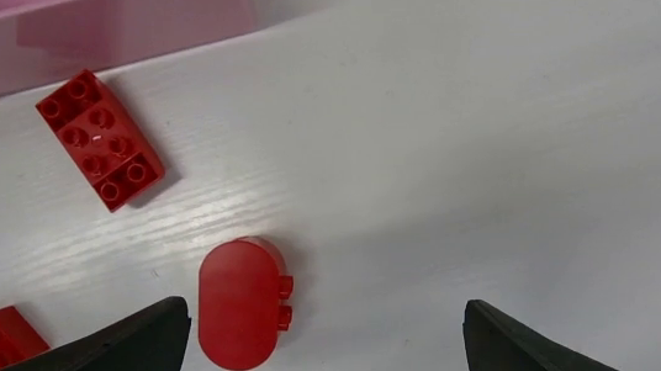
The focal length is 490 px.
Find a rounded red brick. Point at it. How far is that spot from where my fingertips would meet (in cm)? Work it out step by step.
Where the fingertips would meet: pixel (323, 311), depth ≈ 14.9 cm
Rounded red brick: pixel (239, 302), depth ≈ 22.5 cm
Ahead = object depth - fingertip depth = 22.5 - 14.9 = 7.6 cm
Right of the fingertips ≈ -4.2 cm
Down from the fingertips ≈ 0.6 cm
Total distance = √(ahead² + right² + down²) = √(7.6² + (-4.2)² + 0.6²) = 8.7 cm
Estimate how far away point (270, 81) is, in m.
0.249
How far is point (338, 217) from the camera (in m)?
0.255
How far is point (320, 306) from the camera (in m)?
0.260
